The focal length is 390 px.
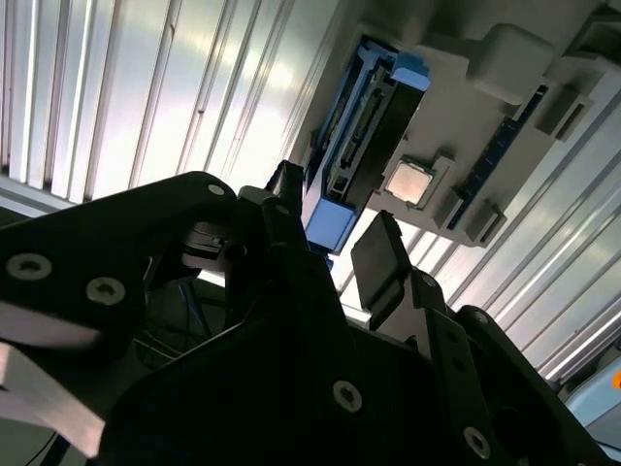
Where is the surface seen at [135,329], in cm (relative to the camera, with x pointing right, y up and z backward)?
(-2.9, -1.6, -6.4)

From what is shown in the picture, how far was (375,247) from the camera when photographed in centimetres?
14.3

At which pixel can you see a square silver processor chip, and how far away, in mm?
(411, 183), 344 mm

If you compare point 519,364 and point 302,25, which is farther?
point 302,25

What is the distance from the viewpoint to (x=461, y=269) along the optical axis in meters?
0.411

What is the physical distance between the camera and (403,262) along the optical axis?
126mm

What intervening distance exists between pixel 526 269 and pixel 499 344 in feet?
1.153

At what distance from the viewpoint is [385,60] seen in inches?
7.26

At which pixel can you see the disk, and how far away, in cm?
(354, 147), 18.8 cm

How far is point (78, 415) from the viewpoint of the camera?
0.194ft

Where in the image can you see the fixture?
(504, 58)

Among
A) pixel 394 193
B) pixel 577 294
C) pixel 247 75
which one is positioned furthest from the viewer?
pixel 577 294

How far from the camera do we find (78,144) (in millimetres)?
357

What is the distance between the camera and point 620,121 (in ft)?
1.077

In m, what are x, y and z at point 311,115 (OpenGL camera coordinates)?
(0.003, 0.100, -0.330)

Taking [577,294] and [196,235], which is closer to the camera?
[196,235]

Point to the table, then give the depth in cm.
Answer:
(147, 86), 32.9 cm

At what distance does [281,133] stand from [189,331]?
1366 millimetres

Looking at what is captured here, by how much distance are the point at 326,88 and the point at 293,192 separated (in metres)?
0.219

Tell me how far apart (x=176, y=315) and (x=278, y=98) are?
4.399 ft

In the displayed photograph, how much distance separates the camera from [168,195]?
0.096 meters
